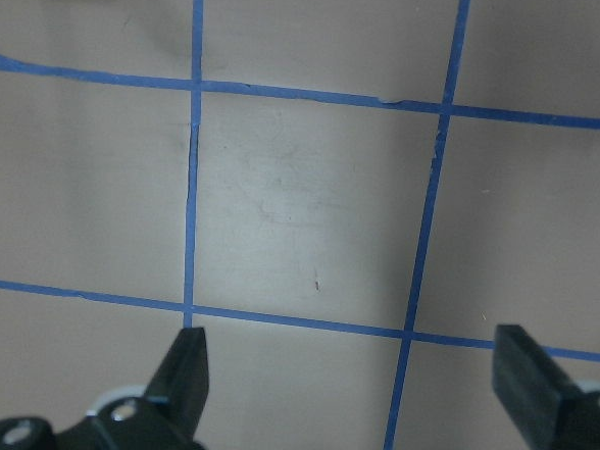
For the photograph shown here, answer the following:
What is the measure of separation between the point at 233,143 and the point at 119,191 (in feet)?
0.426

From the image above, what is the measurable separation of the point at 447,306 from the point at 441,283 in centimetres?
2.7

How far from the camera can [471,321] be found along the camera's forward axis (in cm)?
49.4

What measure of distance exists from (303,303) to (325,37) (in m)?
0.266

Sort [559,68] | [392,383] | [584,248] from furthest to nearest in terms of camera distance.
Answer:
1. [392,383]
2. [584,248]
3. [559,68]

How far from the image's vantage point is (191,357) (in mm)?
128

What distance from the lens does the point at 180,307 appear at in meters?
0.524

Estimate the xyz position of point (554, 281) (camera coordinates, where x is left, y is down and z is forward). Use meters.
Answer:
(-0.257, 0.057, 0.474)

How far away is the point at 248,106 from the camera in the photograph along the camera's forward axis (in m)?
0.459

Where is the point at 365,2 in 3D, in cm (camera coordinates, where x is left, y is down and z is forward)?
(-5.9, -19.9, 42.3)

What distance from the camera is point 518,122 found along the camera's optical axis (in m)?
0.437

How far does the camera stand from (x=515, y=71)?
0.426m

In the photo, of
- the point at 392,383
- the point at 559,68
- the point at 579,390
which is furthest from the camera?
the point at 392,383

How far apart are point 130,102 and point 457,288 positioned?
376 mm

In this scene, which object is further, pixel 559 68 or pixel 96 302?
pixel 96 302

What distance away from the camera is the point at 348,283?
497 millimetres

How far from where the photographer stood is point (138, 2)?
444mm

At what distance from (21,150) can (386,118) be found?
36.8 centimetres

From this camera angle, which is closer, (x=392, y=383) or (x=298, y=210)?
(x=298, y=210)

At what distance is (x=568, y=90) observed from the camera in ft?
1.394

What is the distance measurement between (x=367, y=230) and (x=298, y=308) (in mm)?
114

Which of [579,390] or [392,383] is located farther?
[392,383]

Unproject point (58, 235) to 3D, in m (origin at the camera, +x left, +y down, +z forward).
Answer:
(0.256, 0.011, 0.515)
